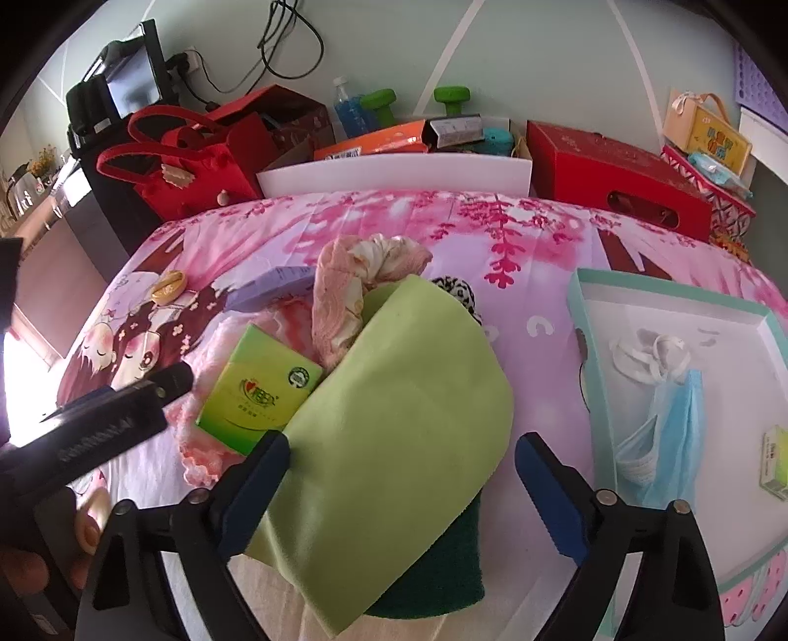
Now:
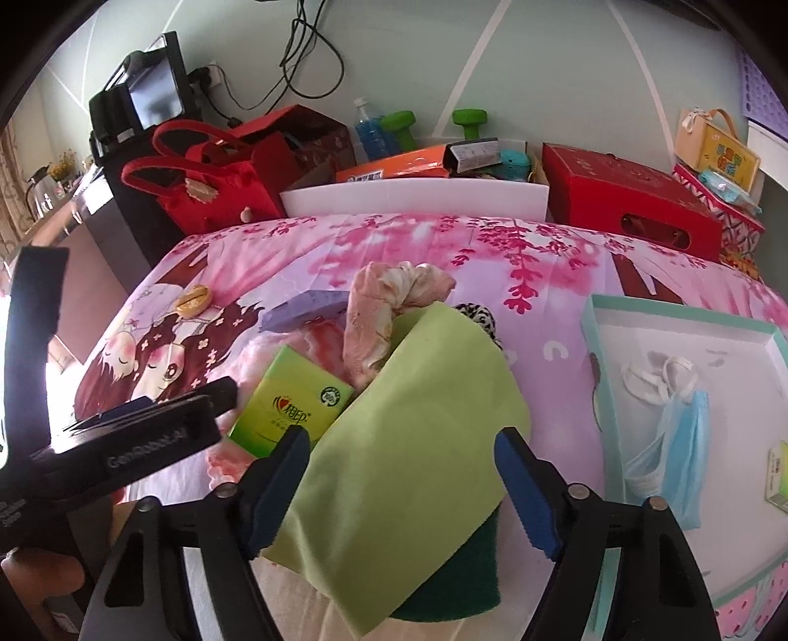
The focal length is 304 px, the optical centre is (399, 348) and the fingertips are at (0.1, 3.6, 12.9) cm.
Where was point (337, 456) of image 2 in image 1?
[304, 442]
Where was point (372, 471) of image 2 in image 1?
[342, 457]
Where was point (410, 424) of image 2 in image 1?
[382, 404]
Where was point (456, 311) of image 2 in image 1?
[432, 285]
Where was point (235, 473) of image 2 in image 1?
[207, 462]
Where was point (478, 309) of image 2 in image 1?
[456, 282]
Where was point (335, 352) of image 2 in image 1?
[305, 331]
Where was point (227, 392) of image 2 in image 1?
[180, 377]
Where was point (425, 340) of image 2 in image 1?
[398, 315]
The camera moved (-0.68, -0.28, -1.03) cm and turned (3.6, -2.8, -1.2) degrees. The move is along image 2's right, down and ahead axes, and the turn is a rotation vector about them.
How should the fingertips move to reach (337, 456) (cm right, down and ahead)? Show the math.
Same point in image 1: (304, 442)
Lens distortion: too large to triangulate
Depth ≈ 12.2 cm
Right of the camera ≈ -2.7 cm
Down from the camera ≈ 4.6 cm
From the fingertips = (right, down, depth) − fingertips = (-2.7, 4.6, 12.2) − (0.1, 3.6, 12.9) = (-2.8, 1.0, -0.7) cm
If I closed now, would that point be between the fingertips? maybe
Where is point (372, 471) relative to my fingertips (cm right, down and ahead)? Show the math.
Same point in image 1: (342, 457)
Lens distortion: too large to triangulate
Depth ≈ 11.3 cm
Right of the camera ≈ -1.1 cm
Down from the camera ≈ 4.8 cm
From the fingertips = (right, down, depth) − fingertips = (-1.1, 4.8, 11.3) − (0.1, 3.6, 12.9) = (-1.2, 1.2, -1.6) cm
If I closed now, would that point be between the fingertips? yes
